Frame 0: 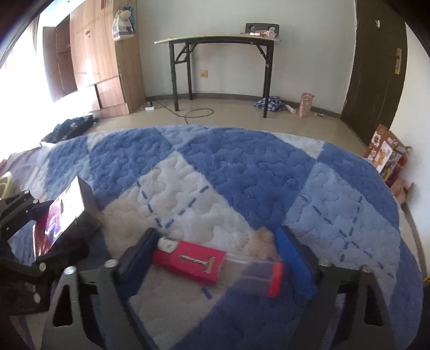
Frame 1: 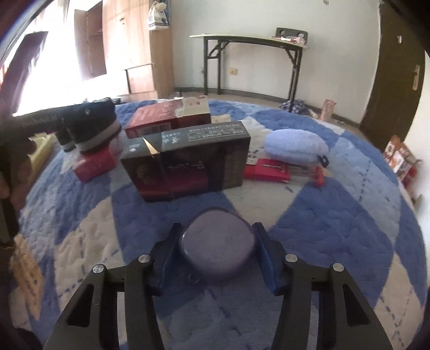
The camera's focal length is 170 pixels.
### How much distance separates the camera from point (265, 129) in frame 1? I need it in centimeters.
19.9

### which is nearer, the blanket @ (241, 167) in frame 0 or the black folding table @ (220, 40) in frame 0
blanket

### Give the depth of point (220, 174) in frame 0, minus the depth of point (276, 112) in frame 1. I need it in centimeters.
-9.4

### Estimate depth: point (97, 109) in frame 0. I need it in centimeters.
137.5

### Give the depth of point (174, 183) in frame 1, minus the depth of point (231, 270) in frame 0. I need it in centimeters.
4.0

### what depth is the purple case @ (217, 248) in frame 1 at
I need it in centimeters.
8.6

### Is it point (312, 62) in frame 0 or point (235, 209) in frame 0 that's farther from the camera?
point (312, 62) in frame 0

